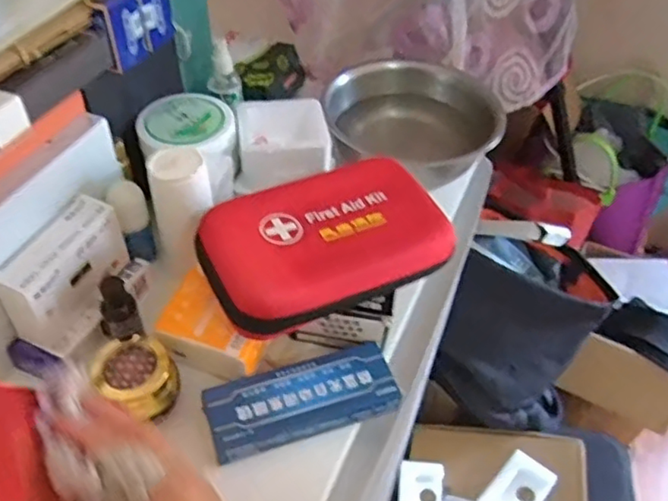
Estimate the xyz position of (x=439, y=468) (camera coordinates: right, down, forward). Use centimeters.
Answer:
(20.3, 42.3, 119.1)

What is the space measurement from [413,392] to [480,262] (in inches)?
11.14

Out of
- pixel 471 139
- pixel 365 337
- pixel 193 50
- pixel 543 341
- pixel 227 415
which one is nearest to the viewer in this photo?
pixel 227 415

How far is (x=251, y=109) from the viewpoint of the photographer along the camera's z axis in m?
0.636

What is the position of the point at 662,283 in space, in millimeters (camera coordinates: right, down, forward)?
(761, 77, 1446)

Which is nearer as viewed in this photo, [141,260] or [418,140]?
[141,260]

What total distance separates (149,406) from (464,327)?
0.768 m

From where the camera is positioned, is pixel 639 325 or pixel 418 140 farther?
pixel 639 325

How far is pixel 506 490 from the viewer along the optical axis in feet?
3.698

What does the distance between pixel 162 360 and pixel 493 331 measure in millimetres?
793

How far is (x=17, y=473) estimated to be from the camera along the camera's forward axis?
303mm

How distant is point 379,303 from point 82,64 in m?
0.322

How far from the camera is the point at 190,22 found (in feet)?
2.127

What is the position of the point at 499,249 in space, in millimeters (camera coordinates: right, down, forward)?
(317, -2, 1181)

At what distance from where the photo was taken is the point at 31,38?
457mm

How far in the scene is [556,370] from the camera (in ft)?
3.825

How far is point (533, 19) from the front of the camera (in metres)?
0.978

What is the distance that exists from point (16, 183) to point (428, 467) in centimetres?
95.9

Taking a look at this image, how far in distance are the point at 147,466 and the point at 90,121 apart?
1.090 ft

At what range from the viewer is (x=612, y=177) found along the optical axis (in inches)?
56.17

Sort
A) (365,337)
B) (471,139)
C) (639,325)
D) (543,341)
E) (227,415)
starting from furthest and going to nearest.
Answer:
(639,325)
(543,341)
(471,139)
(365,337)
(227,415)

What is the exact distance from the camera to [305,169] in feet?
1.990

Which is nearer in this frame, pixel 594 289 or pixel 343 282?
pixel 343 282
